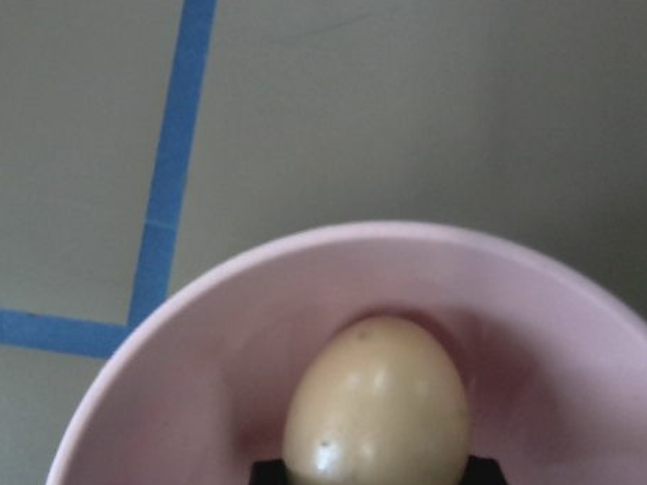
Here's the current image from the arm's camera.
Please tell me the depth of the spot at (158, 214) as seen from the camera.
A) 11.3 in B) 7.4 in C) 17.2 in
B)
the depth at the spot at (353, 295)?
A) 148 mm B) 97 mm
A)
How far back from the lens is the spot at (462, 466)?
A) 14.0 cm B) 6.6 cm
A)
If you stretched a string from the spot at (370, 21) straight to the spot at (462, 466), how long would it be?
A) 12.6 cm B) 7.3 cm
A)
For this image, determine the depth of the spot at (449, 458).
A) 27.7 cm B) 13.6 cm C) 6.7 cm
B)
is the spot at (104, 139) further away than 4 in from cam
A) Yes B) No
A)
